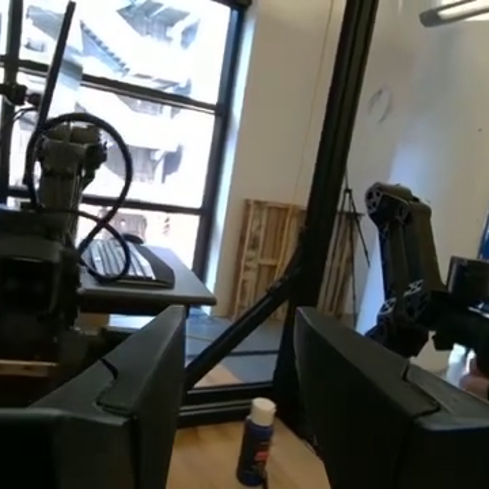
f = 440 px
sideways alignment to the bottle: right: 6 cm
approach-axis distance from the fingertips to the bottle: 31 cm
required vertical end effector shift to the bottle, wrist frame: down: 31 cm
